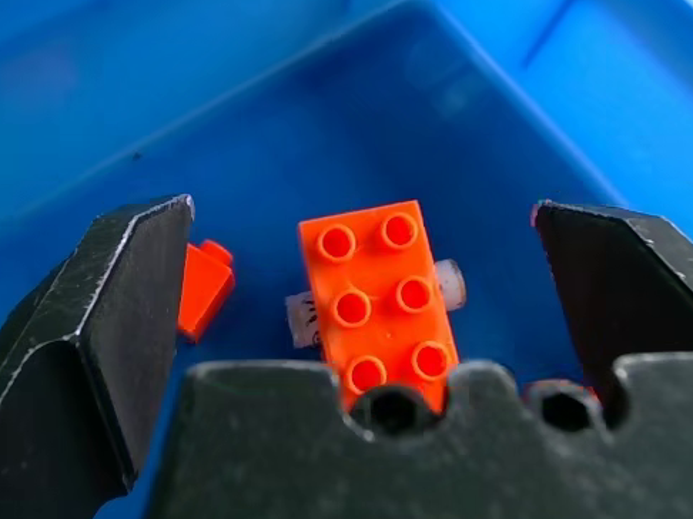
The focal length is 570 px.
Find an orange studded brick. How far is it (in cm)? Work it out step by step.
Position in the image: (377, 295)
Opposite edges: (318, 328), (444, 303)
Span in pixels = √((444 − 318)² + (328 − 303)²) = 128 px
True span ≈ 3.1 cm
Distance from the camera = focal length × true span / span in pixels = 570 × 3.1 / 128 = 13.8 cm
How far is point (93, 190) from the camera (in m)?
0.178
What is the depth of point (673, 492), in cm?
4.2
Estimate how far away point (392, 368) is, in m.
0.130
